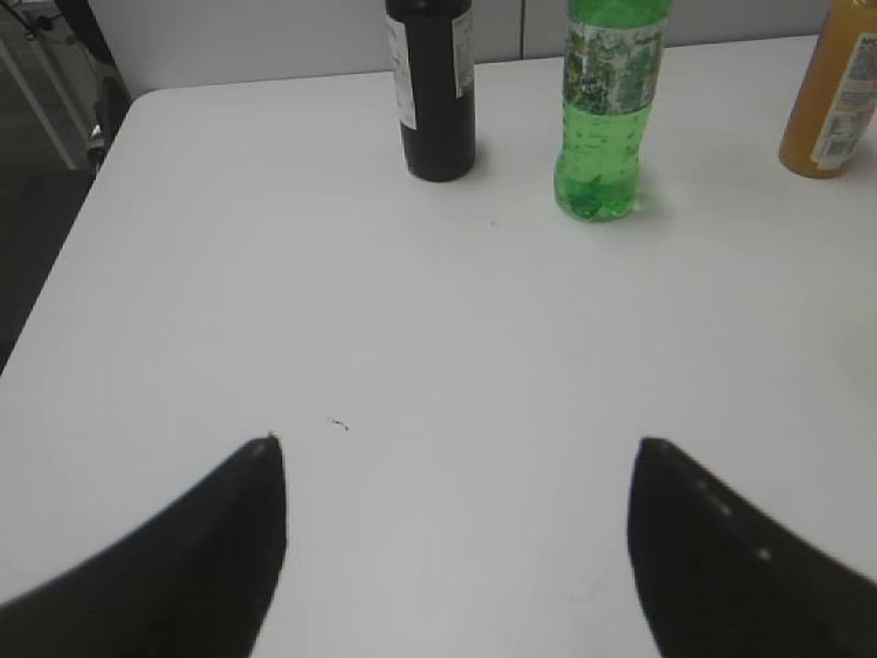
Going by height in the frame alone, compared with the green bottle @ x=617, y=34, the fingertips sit lower.
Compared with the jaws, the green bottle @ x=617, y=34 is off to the right.
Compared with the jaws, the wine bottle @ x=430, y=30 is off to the left.
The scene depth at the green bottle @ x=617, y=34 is 378 mm.
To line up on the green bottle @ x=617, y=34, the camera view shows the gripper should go up.
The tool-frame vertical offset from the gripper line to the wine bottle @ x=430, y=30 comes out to 88 mm up.
